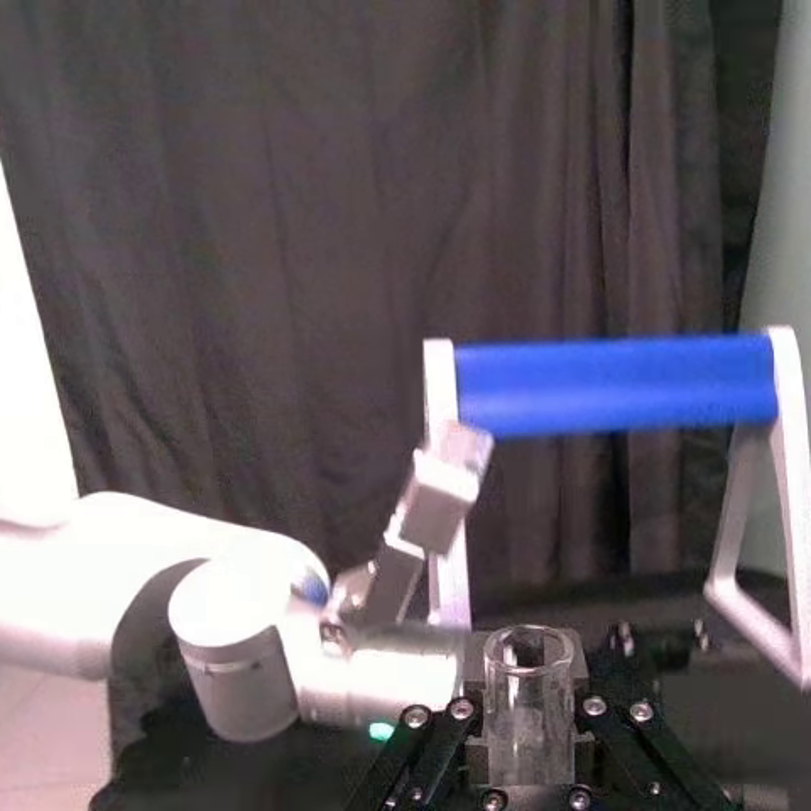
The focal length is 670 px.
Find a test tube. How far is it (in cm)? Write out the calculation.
Pixel: (527, 734)
Edge pixels: (485, 705), (573, 705)
Size in the image = 573 - 485 = 88 px
True size ≈ 1.9 cm
Depth = focal length × true size / size in the image = 670 × 1.9 / 88 = 14.5 cm
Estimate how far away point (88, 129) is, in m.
1.15
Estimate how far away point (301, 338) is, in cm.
117.7
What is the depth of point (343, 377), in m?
1.18
